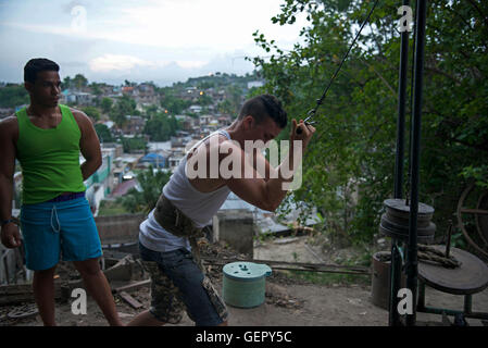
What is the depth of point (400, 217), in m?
2.248
